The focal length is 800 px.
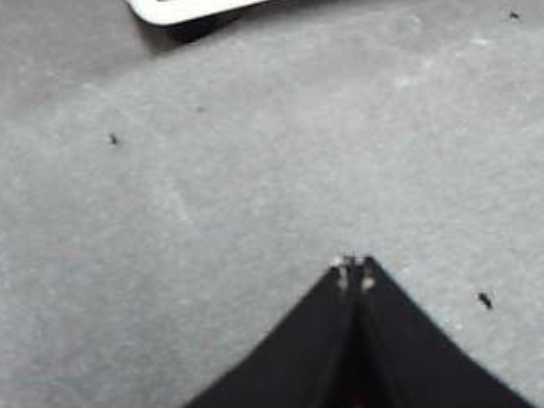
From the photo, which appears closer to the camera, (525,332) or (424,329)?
(424,329)

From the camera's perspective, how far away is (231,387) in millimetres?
92

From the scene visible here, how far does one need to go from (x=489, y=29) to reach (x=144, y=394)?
16.6cm

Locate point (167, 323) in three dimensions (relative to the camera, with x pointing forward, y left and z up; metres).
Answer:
(0.212, 0.026, -0.030)

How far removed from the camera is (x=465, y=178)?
0.23 meters

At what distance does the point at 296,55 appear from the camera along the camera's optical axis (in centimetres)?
27.4

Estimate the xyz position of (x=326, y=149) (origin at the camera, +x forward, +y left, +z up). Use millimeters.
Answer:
(244, -17, 16)

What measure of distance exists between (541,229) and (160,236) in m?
0.10

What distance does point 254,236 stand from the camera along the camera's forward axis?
0.23 metres

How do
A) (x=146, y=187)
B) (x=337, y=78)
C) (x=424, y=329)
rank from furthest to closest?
(x=337, y=78) > (x=146, y=187) > (x=424, y=329)

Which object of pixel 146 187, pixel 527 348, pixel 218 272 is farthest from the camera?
pixel 146 187

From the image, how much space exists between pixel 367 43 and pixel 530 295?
112 millimetres

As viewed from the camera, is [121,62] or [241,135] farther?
[121,62]

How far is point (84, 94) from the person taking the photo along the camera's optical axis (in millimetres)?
272

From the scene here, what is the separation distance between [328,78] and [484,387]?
18.7 centimetres

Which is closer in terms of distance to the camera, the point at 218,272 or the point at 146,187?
the point at 218,272

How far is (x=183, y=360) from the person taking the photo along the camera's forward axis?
0.20m

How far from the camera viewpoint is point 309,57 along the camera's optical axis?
273 millimetres

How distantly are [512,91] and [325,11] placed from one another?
77 millimetres

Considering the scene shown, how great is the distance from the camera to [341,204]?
0.754 ft

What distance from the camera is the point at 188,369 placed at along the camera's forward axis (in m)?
0.20

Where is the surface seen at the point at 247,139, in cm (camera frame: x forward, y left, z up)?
(25.1, 0.8, 2.0)
